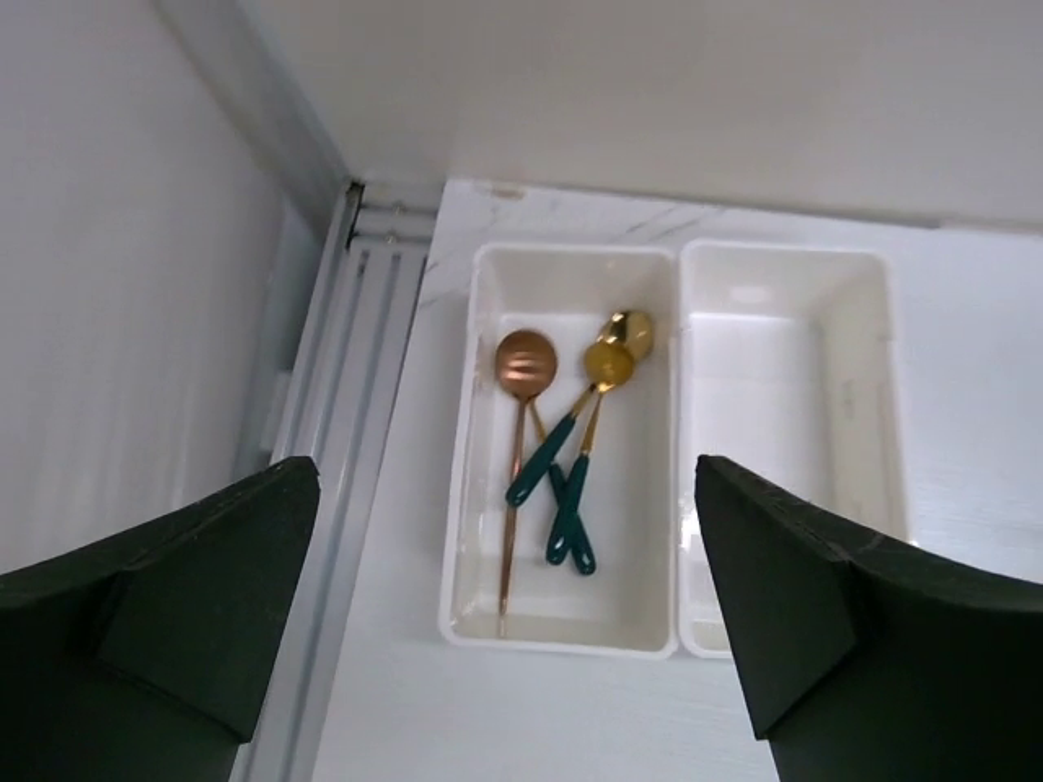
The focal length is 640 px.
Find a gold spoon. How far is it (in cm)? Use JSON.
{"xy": [527, 359], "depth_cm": 48.9}
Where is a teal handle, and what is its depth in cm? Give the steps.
Pixel: (541, 460)
Opposite edges: (508, 503), (573, 417)
Size in the image = sqrt((573 - 508)^2 + (503 - 417)^2) = 108 px
True size: about 8.2 cm
Distance = focal length * true size / size in the image = 640 * 8.2 / 108 = 48.6 cm
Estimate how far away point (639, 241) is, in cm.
53.9
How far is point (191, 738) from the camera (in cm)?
9.6
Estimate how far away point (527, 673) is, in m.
0.453
